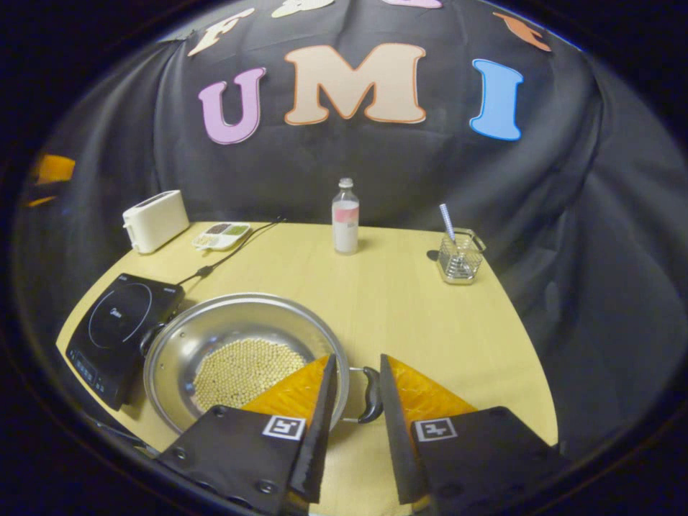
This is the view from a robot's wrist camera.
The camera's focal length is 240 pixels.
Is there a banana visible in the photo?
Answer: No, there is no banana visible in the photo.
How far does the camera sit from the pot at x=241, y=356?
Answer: 11.4 inches
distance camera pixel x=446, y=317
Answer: 14.2 inches
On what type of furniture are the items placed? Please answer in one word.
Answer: Table
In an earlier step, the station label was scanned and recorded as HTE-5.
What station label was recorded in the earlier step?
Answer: The station label was recorded as HTE-5.
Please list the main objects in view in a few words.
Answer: Toaster, divided tray, bottle, wire basket, portable cooktop, metal pan, gripper fingers, decorative letters
